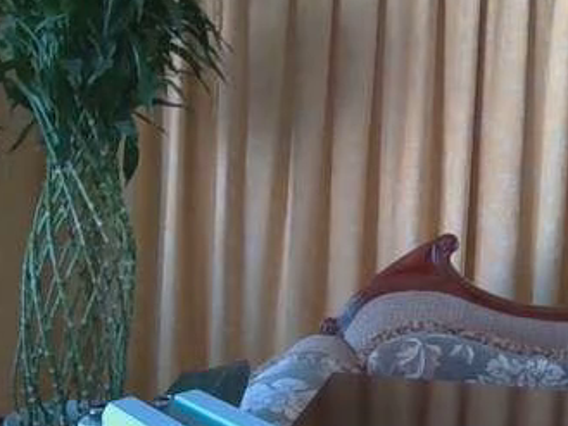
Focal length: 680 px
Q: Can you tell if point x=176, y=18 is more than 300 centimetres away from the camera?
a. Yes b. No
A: b
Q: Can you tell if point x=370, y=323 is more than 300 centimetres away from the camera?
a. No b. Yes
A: a
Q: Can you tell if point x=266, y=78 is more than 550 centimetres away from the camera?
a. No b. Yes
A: a
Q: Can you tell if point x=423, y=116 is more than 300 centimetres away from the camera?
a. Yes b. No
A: b
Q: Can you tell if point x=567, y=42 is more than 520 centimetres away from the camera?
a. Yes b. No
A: b
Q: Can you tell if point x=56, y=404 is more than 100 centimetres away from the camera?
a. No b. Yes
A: b
